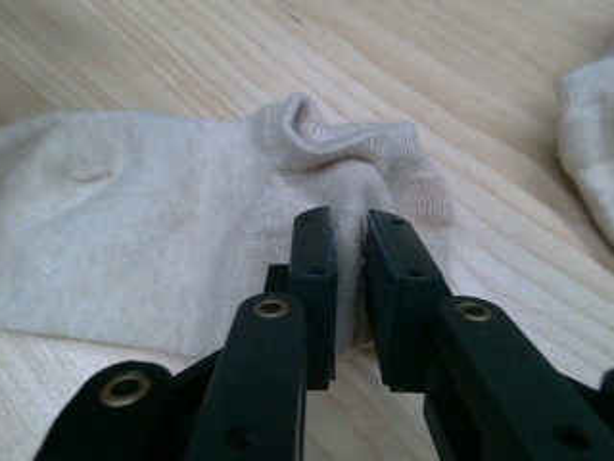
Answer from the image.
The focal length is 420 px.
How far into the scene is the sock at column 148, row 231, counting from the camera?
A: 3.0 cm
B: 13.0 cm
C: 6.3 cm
B
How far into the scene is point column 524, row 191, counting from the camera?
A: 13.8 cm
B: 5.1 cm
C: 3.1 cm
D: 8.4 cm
A
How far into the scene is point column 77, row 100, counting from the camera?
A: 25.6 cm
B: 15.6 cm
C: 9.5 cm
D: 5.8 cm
B
